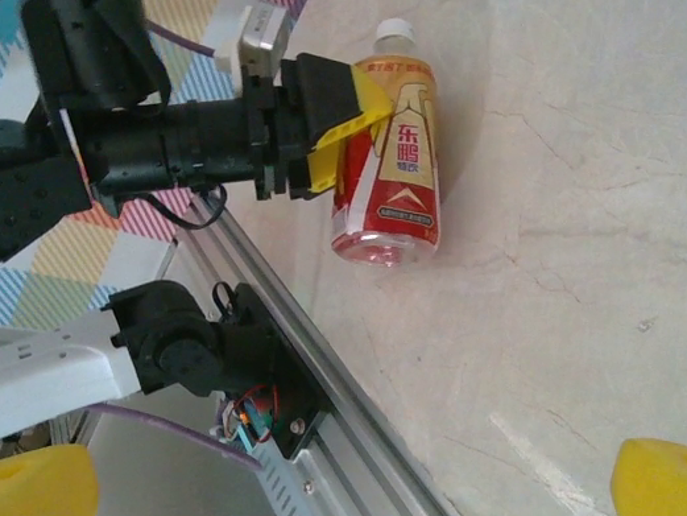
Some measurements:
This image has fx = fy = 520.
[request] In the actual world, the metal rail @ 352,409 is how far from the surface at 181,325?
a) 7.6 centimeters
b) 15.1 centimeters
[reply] b
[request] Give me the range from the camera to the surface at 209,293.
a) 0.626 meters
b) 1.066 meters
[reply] a
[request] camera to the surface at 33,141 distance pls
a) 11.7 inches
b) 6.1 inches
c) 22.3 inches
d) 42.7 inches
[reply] a
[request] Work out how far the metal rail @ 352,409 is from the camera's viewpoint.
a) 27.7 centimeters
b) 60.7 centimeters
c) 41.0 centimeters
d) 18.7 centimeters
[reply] c
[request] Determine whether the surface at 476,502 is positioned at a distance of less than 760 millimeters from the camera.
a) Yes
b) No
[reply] a
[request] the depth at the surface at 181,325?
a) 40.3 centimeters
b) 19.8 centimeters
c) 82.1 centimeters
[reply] a
